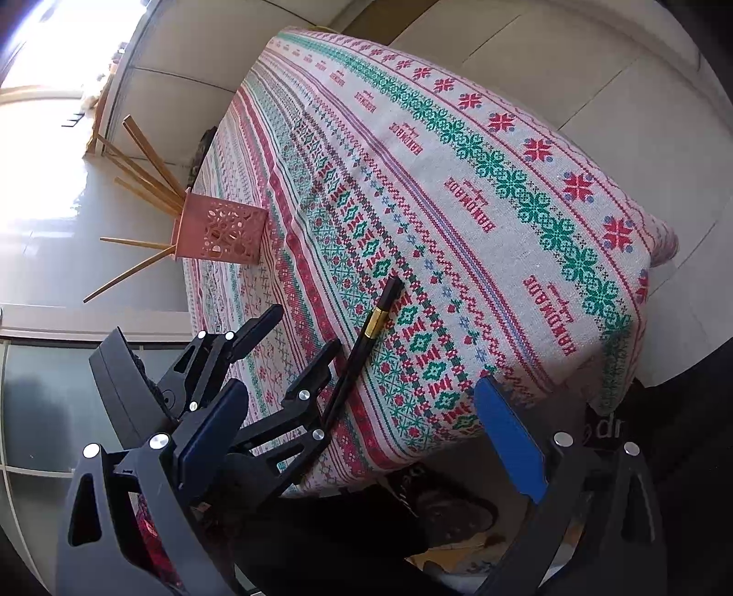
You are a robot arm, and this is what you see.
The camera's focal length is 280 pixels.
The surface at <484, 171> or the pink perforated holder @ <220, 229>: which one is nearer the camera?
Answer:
The surface at <484, 171> is nearer the lens.
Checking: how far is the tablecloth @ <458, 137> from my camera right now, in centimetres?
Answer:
It's roughly 14.2 centimetres from the lens.
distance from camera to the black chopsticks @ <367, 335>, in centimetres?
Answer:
The camera is 18.3 centimetres from the black chopsticks @ <367, 335>.
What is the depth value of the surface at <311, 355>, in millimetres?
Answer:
The camera is 233 millimetres from the surface at <311, 355>.
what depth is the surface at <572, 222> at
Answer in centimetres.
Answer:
Around 10.2 centimetres.
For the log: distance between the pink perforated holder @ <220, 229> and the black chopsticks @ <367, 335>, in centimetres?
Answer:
Roughly 20.9 centimetres.
